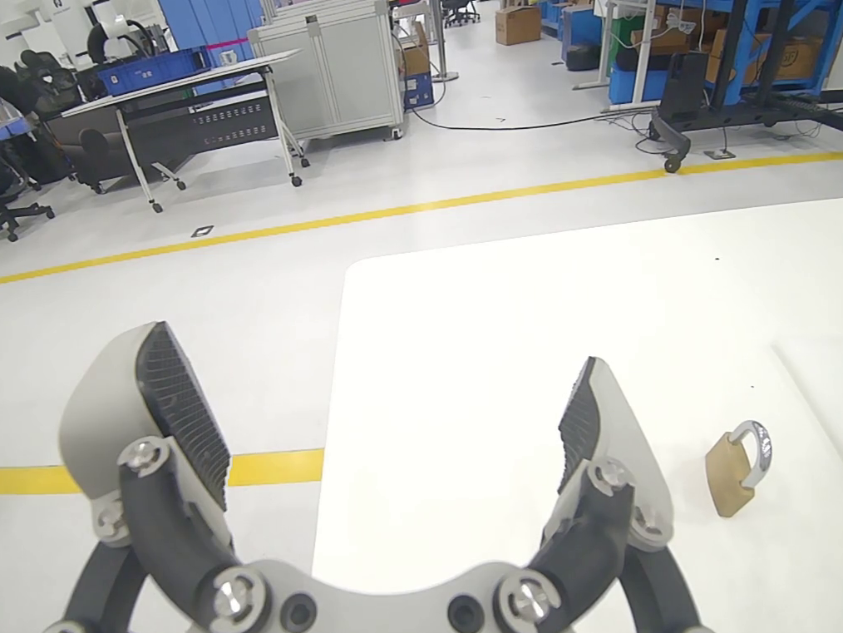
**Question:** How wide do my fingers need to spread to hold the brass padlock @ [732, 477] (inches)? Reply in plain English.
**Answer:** About 1.4 inches, judging by the image.

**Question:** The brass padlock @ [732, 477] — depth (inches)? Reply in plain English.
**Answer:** The camera is 9.2 inches from the brass padlock @ [732, 477].

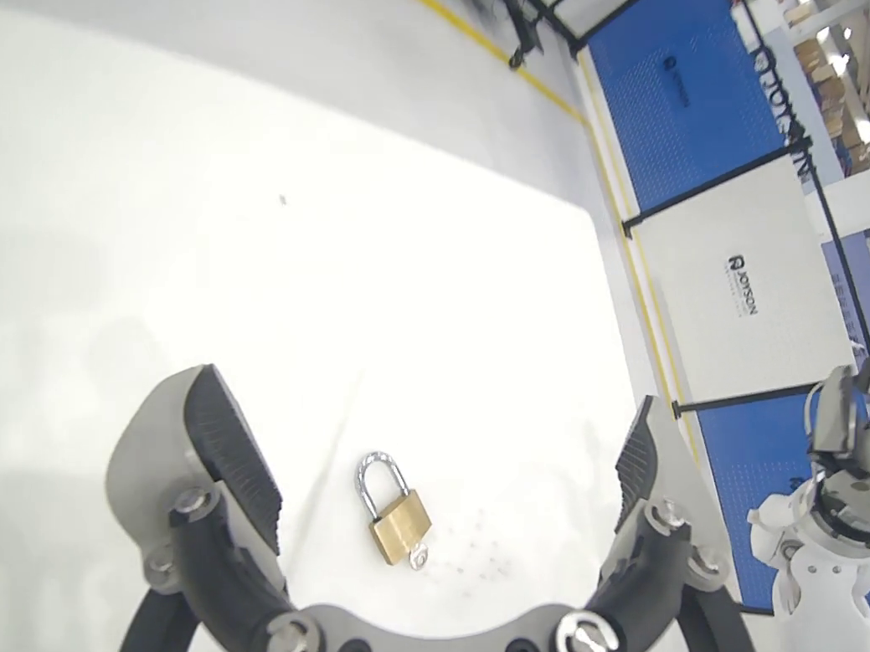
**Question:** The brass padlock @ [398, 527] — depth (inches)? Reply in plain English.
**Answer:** The camera is 11.4 inches from the brass padlock @ [398, 527].

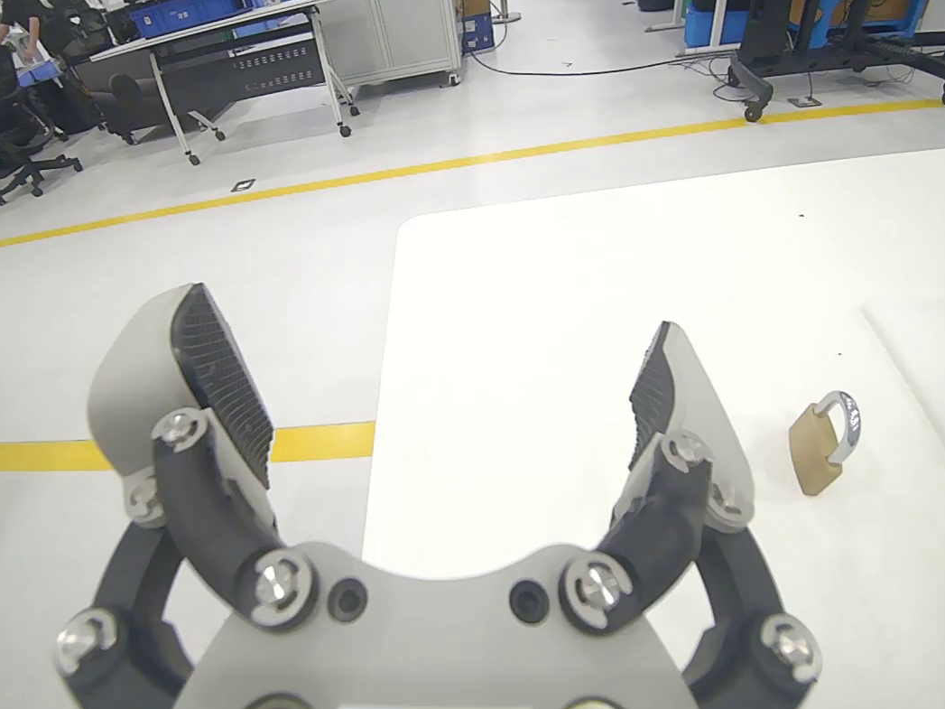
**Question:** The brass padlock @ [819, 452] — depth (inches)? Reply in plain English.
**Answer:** The camera is 9.2 inches from the brass padlock @ [819, 452].

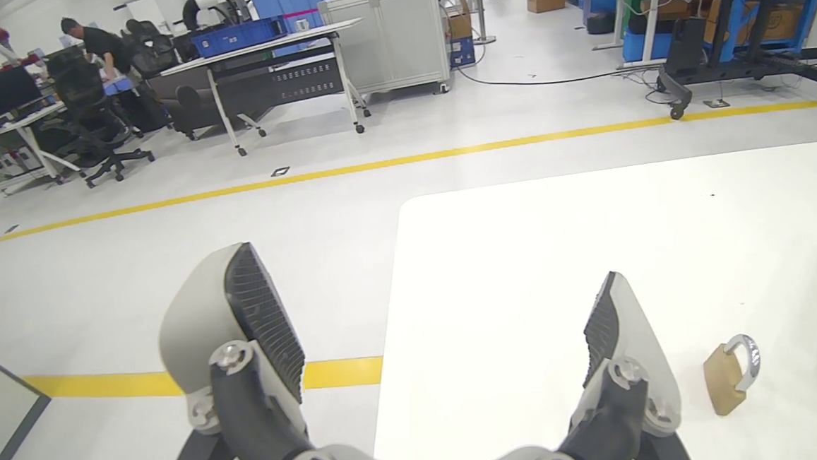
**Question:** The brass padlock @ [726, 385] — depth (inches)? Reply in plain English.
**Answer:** The camera is 9.3 inches from the brass padlock @ [726, 385].

